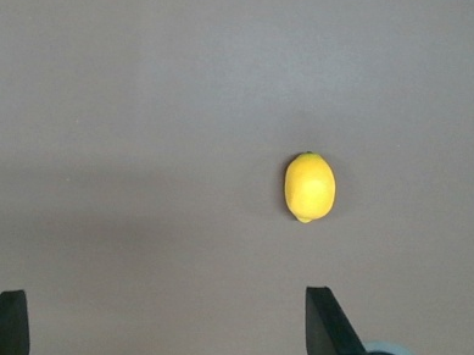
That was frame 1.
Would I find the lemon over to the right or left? right
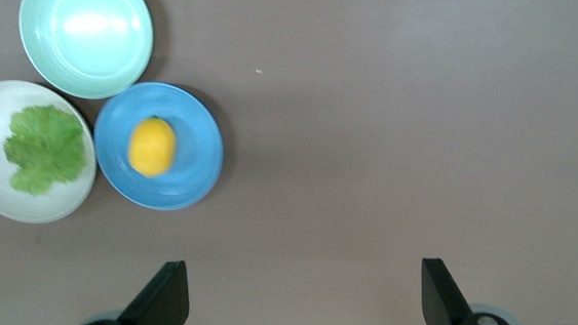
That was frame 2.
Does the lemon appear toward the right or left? left
